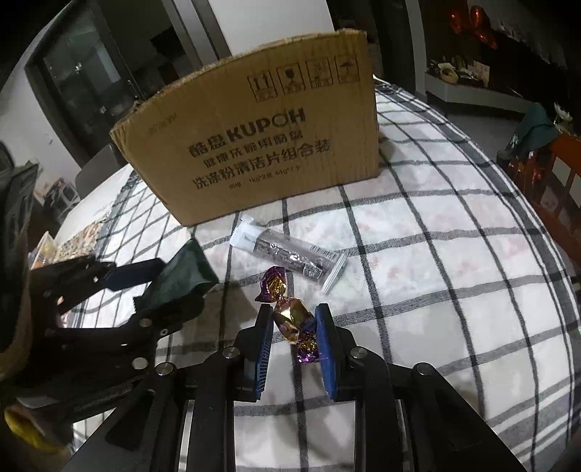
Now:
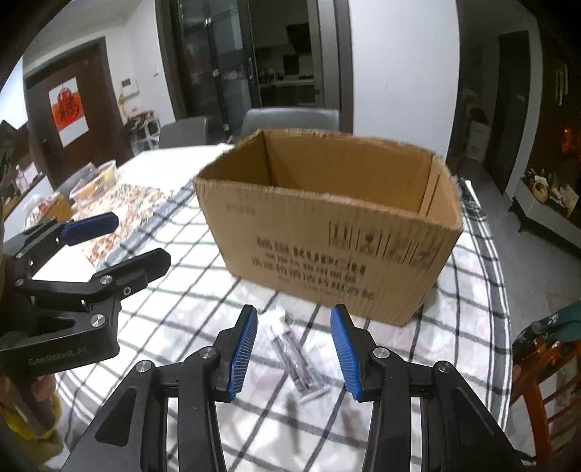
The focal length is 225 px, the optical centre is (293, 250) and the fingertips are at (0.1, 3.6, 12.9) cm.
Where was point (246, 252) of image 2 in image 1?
[186, 176]
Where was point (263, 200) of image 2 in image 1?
[179, 95]
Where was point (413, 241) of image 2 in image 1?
[329, 56]
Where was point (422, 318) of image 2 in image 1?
[391, 164]
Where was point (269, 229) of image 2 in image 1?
[196, 126]
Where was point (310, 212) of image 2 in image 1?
[226, 78]
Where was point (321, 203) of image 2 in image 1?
[231, 63]
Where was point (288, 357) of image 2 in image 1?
[281, 251]
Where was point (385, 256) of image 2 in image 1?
[313, 83]
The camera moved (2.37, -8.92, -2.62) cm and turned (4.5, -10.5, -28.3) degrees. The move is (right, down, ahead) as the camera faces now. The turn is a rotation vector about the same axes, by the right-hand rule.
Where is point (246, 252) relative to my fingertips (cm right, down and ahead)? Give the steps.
In image 1: (186, 176)
Lens distortion: too large to triangulate
Estimated depth ≈ 23.5 cm
Right of the camera = (x − centre x) × depth ÷ focal length = (246 − 293) × 23.5 ÷ 225 = -4.9 cm
Down from the camera = (y − centre y) × depth ÷ focal length = (252 − 250) × 23.5 ÷ 225 = 0.2 cm
Offset = (right, down, depth) − fingertips = (-4.9, 0.2, 23.5) − (0.1, 3.6, 12.9) = (-5.0, -3.4, 10.6) cm
Between the fingers? no
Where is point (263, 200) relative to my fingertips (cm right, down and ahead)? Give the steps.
In image 1: (179, 95)
Lens distortion: too large to triangulate
Estimated depth ≈ 16.8 cm
Right of the camera ≈ -2.4 cm
Down from the camera ≈ -3.8 cm
Offset = (right, down, depth) − fingertips = (-2.4, -3.8, 16.8) − (0.1, 3.6, 12.9) = (-2.5, -7.4, 3.9) cm
Between the fingers? no
